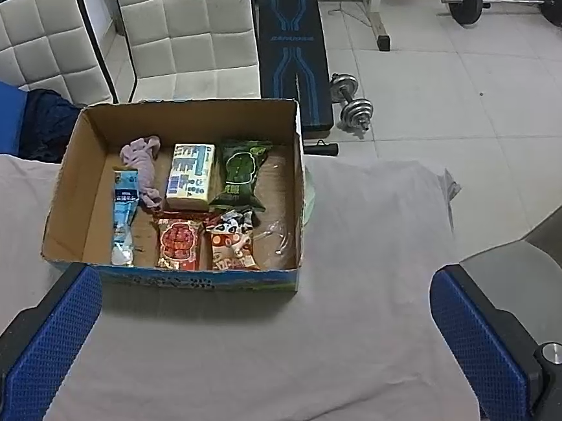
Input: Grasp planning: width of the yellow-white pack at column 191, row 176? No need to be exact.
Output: I'd put it at 6 cm.
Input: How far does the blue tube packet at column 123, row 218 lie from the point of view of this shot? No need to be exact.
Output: 55 cm, roughly.
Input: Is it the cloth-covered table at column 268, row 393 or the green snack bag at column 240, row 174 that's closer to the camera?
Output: That would be the cloth-covered table.
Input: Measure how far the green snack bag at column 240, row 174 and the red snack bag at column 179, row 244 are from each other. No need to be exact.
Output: 13 cm or so.
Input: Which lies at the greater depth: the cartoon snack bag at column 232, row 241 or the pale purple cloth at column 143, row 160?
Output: The pale purple cloth, it's more distant.
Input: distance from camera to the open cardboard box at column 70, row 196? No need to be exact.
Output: It's roughly 53 cm from the lens.
